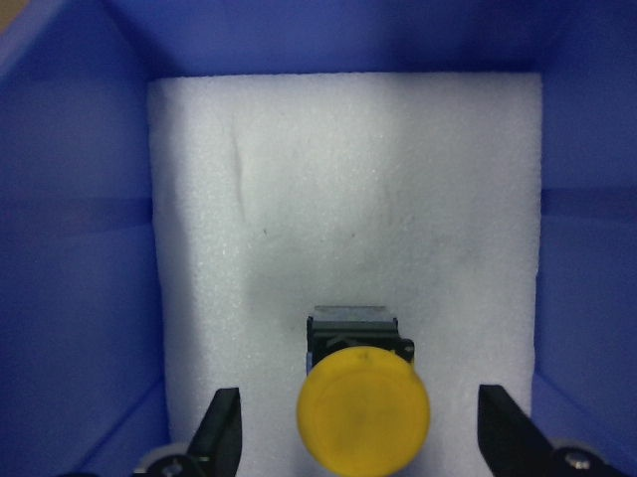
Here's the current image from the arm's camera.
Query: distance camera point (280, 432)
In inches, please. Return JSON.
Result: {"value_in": 8.4}
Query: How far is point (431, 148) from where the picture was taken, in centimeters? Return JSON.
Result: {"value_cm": 20.2}
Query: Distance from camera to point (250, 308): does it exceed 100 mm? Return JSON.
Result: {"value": true}
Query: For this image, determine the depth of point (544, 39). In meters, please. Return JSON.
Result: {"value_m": 0.184}
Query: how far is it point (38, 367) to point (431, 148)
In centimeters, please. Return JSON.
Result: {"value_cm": 16.5}
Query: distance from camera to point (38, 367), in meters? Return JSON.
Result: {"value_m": 0.129}
